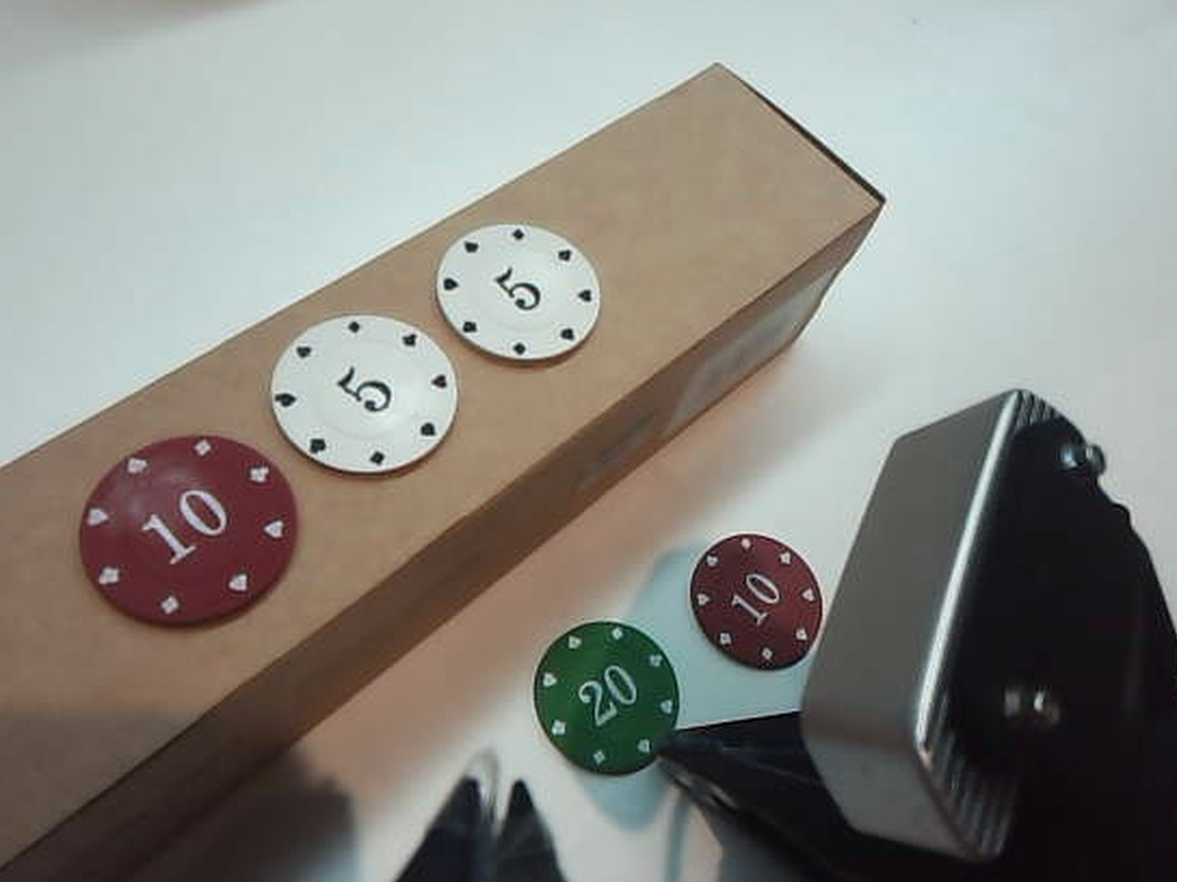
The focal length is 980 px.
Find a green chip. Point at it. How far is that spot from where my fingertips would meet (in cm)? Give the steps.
Where the fingertips would meet: pixel (489, 821), depth ≈ 9.5 cm
Green chip: pixel (609, 697), depth ≈ 25.8 cm
Ahead = object depth - fingertip depth = 25.8 - 9.5 = 16.3 cm
Right of the fingertips ≈ 1.5 cm
Down from the fingertips ≈ 3.3 cm
Straight-line distance = √(ahead² + right² + down²) = √(16.3² + 1.5² + 3.3²) = 16.7 cm
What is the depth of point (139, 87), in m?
0.321
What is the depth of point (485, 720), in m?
0.250
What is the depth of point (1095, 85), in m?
0.423
